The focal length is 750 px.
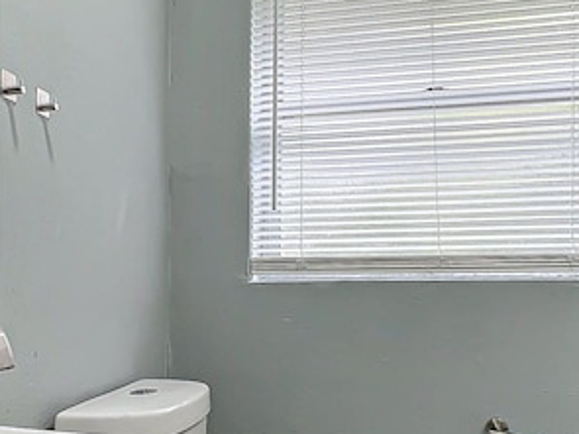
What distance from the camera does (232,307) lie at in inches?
76.9

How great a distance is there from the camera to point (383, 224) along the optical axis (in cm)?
194

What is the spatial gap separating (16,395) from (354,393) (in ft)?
2.99

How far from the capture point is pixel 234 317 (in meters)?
1.95

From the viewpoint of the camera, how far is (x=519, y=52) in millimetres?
1944

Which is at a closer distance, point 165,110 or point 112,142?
point 112,142

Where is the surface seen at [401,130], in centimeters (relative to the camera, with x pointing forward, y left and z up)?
(197, -27, 21)

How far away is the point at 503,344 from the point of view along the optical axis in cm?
184

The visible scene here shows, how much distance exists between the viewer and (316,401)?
74.4 inches

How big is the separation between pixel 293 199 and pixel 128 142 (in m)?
0.46

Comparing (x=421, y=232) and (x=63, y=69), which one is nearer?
(x=63, y=69)

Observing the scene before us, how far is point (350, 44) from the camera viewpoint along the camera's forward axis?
6.61 ft

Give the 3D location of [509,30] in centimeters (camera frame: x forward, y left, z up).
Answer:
(196, -52, 44)

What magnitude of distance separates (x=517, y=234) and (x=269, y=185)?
0.62m

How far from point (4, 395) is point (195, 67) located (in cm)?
112

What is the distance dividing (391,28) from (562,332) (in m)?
0.85

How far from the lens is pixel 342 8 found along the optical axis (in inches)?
79.9

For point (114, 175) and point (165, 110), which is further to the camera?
point (165, 110)

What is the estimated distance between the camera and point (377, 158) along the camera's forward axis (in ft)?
6.46

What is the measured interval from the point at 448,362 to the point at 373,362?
0.17 m

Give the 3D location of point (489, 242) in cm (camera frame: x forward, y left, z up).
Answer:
(189, -47, -7)
